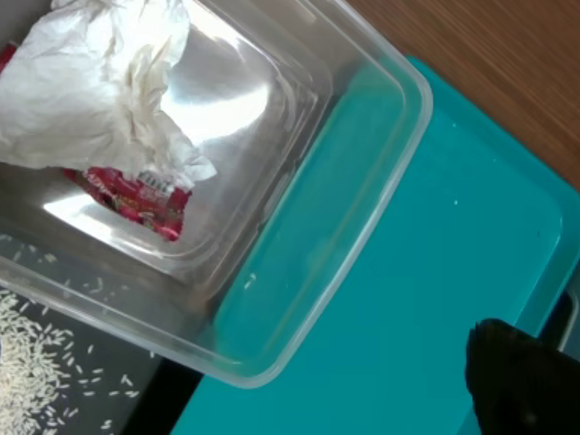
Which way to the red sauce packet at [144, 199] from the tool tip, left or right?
Left.
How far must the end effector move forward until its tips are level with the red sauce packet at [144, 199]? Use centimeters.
16.7 cm.
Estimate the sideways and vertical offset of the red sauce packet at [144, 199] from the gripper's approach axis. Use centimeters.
Left by 5.1 cm, then down by 6.7 cm.
